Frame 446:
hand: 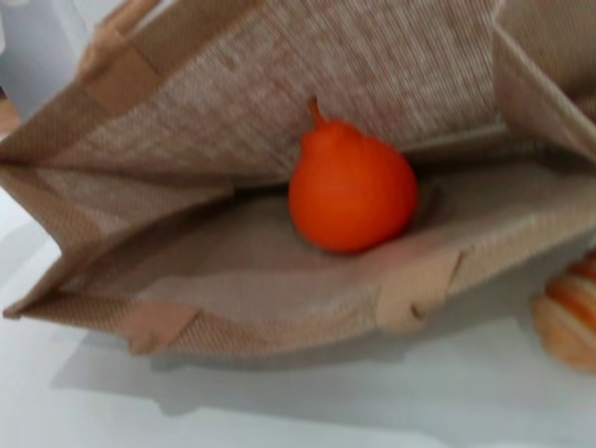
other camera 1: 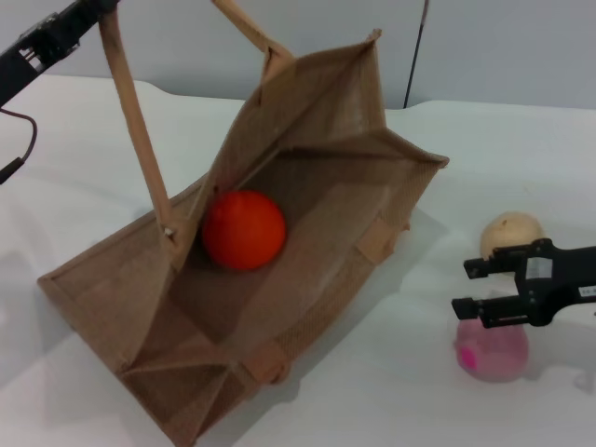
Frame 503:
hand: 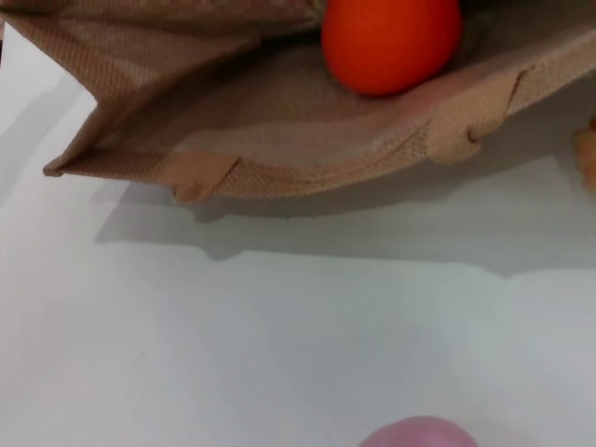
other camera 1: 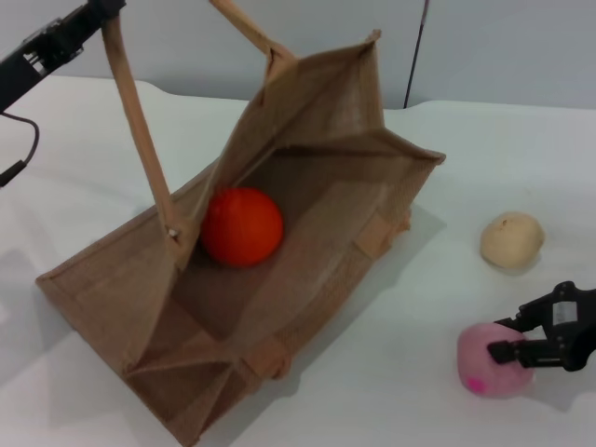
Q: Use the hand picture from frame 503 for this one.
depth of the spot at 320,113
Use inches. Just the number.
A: 13.4
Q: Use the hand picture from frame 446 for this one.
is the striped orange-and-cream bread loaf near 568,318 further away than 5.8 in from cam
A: Yes
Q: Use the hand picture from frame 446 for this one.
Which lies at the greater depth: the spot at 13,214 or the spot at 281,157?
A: spot at 13,214
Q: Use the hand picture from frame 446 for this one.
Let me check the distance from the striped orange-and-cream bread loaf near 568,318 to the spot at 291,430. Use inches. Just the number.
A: 5.5
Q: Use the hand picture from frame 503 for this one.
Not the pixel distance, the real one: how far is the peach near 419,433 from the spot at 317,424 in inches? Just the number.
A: 1.7
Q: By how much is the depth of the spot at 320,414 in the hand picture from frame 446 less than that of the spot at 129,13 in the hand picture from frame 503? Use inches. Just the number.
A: 2.2
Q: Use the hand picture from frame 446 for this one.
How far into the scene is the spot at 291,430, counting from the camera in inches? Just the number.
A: 11.1
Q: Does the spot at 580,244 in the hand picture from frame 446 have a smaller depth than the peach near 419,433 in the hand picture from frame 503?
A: No
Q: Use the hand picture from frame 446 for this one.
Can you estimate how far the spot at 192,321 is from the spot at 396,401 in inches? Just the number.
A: 4.6
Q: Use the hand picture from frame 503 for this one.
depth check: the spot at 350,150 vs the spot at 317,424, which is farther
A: spot at 350,150
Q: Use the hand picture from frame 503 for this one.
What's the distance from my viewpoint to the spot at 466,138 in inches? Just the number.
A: 9.1
